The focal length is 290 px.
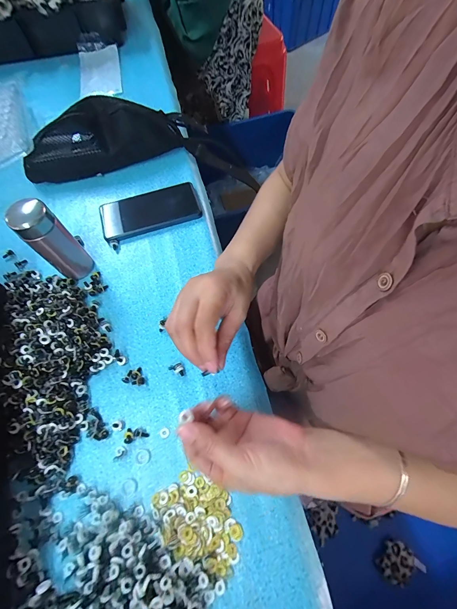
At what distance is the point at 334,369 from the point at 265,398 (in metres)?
0.13

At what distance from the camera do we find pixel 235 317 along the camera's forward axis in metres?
0.29

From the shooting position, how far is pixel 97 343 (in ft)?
1.29

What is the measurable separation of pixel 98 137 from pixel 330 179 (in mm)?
459

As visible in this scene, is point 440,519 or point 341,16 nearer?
point 341,16

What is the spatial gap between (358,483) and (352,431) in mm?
42

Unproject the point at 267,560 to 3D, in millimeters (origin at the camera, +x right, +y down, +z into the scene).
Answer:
(40, 267, 298)

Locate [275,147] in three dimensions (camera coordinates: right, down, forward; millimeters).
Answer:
(246, -815, 1481)

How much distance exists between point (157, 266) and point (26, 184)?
31.0 cm

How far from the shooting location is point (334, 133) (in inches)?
9.86

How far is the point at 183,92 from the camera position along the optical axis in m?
1.30

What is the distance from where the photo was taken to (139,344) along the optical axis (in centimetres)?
40.2

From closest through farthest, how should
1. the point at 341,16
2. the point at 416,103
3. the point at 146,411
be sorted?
the point at 416,103
the point at 341,16
the point at 146,411

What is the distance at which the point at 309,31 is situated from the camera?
81.21 inches

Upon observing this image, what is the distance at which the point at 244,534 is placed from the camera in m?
0.31

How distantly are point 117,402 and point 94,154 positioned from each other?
428mm

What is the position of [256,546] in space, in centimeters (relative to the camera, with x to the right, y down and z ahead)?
(3.0, 25.7, 30.3)

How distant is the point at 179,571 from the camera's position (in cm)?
29.1

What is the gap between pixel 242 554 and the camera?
299 millimetres

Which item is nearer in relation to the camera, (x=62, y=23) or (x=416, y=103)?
(x=416, y=103)

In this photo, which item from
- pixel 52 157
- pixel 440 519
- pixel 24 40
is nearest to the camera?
pixel 440 519

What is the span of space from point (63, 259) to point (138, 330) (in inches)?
5.70
